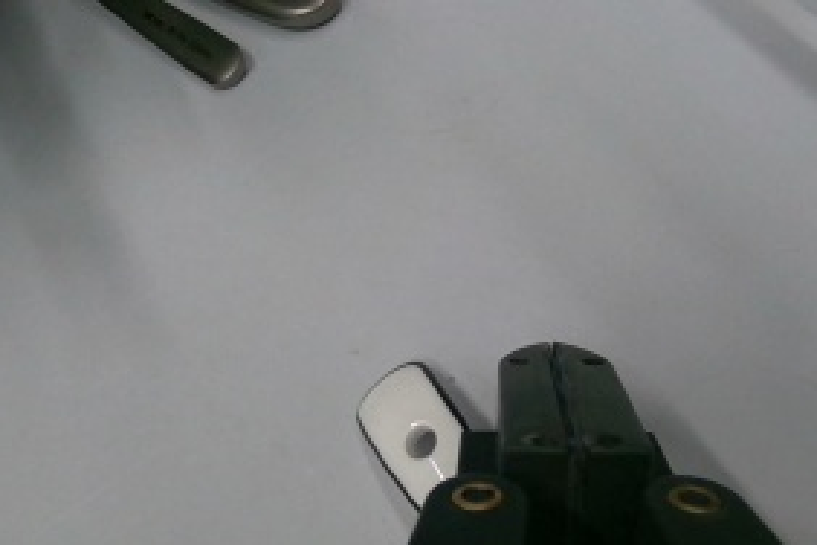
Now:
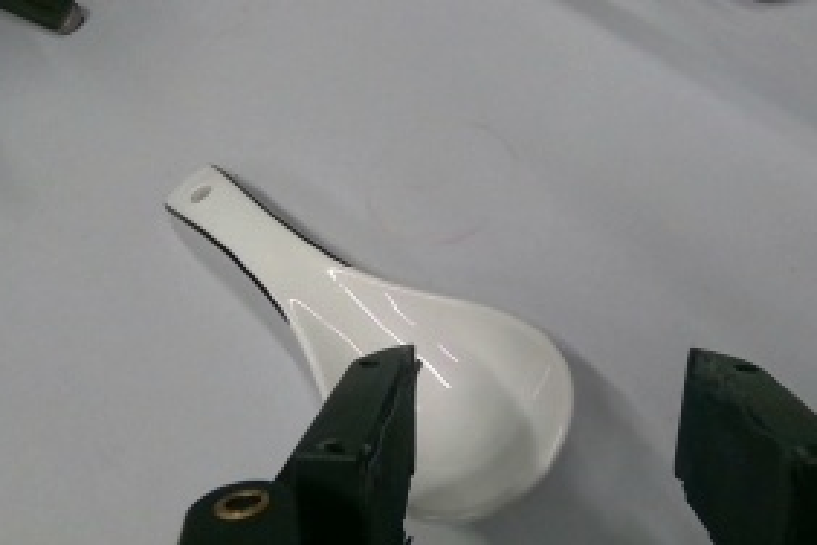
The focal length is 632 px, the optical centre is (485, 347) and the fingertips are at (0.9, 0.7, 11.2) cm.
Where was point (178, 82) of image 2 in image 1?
[370, 204]
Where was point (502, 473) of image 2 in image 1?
out of view
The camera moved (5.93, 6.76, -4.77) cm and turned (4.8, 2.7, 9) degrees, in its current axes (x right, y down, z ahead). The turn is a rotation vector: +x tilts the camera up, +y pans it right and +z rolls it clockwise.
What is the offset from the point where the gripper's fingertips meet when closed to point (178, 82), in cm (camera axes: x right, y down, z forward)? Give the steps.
In image 1: (370, 204)
Lens distortion: small
Corrected for the turn = (370, 204) rotated by (-4.8, -2.7, -9) degrees = (324, 279)
Parallax in y = 279 - 82 = 197 px
Pixels from centre = 279 - 347 = -68 px
Depth = (focal length * move down - pixels from centre * move ahead) / parallax = (632 * 6.76 - (-68) * (-4.77)) / 197 = (4272.32 - 324.36) / 197 = 3947.96 / 197 = 20.0 cm
Right of the camera ~ -9.9 cm
Down from the camera ~ -8.5 cm
From the fingertips = (right, down, depth) - fingertips = (-9.9, -8.5, 20.0) - (0.9, 0.7, 11.2) = (-10.8, -9.2, 8.8) cm
Is that point where the fingertips would close? no
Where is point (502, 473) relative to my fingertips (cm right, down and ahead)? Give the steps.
In image 1: out of view, so can't triangulate
Depth by eye ~ 11.6 cm
Right of the camera = (x - centre x) * depth / focal length = (502 - 485) * 11.6 / 632 = 0.3 cm
Down from the camera = (y - centre y) * depth / focal length = (473 - 347) * 11.6 / 632 = 2.3 cm
From the fingertips = (right, down, depth) - fingertips = (0.3, 2.3, 11.6) - (0.9, 0.7, 11.2) = (-0.6, 1.6, 0.4) cm
Is that point where the fingertips would close? maybe
